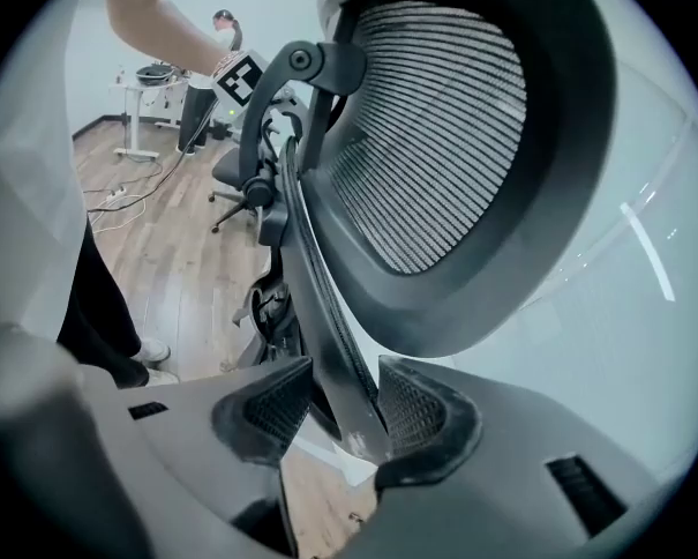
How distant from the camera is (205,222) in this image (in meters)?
1.01

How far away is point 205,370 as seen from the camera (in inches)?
26.00

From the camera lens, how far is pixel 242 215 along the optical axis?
1.24 metres

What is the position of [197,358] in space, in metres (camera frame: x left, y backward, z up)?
(0.743, -0.662, -0.400)

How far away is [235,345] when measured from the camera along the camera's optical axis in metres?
0.82

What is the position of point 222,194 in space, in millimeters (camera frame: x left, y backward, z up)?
(1028, -1129, 675)

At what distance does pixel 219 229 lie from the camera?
1.06 metres

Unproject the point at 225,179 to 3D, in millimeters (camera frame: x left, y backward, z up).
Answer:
(715, -790, 570)

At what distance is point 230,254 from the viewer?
102.9 centimetres

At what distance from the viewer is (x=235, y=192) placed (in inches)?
47.36

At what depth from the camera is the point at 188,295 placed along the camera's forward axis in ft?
2.51

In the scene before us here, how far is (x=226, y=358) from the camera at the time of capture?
2.483 ft
